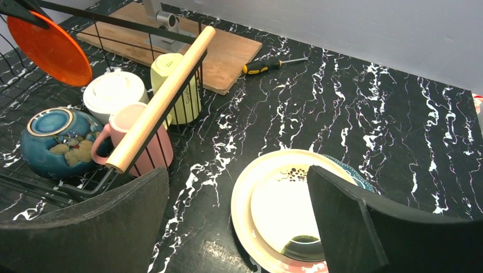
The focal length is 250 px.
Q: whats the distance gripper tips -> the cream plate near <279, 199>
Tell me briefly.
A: Looks like 256 millimetres.
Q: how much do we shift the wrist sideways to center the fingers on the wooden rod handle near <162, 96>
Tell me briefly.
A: Roughly 84 millimetres left for the wooden rod handle near <162, 96>.
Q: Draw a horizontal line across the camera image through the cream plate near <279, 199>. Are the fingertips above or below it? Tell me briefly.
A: In the camera image, the fingertips are above the cream plate near <279, 199>.
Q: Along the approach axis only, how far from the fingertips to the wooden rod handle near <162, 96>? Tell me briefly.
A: Something like 130 millimetres.
